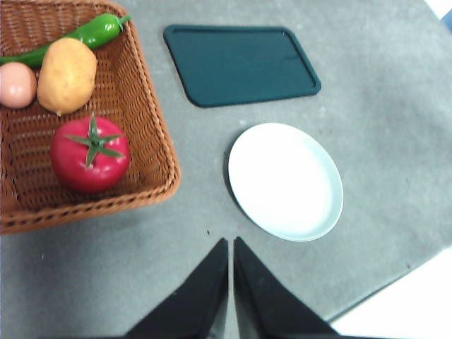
> from the fingertips to the potato, what's the x, y, z offset in millimeters? axes are x right, y forward, z up.
(-179, 227, 133)
